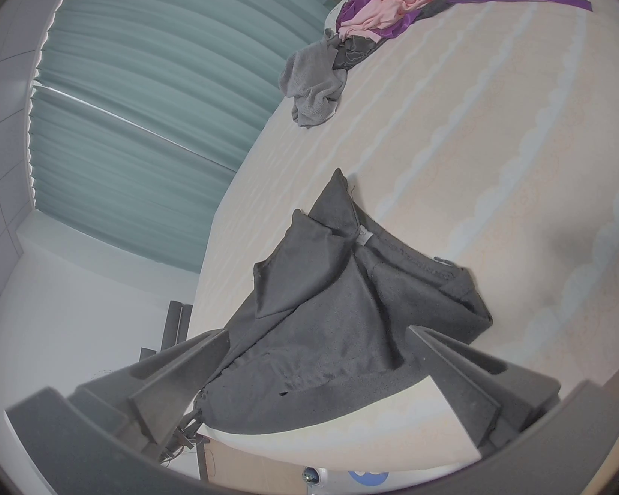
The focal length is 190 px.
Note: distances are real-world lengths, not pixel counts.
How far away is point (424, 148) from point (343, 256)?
12.6 cm

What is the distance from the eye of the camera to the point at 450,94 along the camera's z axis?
0.133 meters

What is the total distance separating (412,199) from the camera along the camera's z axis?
0.491 feet

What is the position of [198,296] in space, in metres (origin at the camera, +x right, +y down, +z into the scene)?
(-0.586, 0.264, 0.932)

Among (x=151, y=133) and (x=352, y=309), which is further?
(x=151, y=133)

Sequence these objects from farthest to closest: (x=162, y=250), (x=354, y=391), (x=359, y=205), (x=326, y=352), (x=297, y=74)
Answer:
(x=162, y=250)
(x=297, y=74)
(x=359, y=205)
(x=326, y=352)
(x=354, y=391)

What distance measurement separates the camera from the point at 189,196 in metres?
1.736

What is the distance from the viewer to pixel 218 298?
1.826 ft

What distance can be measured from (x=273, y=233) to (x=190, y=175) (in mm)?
1740

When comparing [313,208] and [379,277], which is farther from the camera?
[313,208]

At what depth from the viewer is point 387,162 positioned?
0.184 meters

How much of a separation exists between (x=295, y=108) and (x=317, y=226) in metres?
0.436

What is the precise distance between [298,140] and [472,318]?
47.2cm

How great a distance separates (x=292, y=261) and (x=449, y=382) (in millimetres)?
209

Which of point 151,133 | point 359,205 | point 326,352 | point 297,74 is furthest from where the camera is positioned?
point 151,133

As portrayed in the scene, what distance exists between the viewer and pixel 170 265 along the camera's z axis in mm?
2325

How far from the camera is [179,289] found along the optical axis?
7.192 ft

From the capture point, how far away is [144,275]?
1921 millimetres

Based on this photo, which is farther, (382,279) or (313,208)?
(313,208)

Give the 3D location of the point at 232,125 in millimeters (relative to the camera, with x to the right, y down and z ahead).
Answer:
(-636, -983, 1347)

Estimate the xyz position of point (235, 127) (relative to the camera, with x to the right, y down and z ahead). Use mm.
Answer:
(-612, -971, 1367)

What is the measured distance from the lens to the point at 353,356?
0.431 feet

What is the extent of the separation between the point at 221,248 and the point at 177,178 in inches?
53.88
